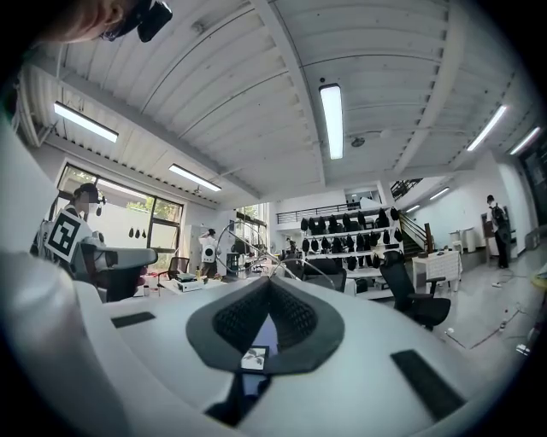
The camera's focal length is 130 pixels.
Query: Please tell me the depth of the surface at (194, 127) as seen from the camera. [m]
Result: 1.58 m
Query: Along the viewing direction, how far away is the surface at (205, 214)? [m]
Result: 4.45 m
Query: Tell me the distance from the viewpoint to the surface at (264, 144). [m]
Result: 2.08 m
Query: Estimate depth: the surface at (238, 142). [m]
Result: 1.99 m
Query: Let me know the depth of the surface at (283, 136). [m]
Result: 1.91 m
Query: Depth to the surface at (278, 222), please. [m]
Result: 7.64 m
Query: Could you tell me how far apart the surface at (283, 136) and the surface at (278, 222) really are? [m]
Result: 5.98 m
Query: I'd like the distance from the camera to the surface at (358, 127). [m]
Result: 1.60 m
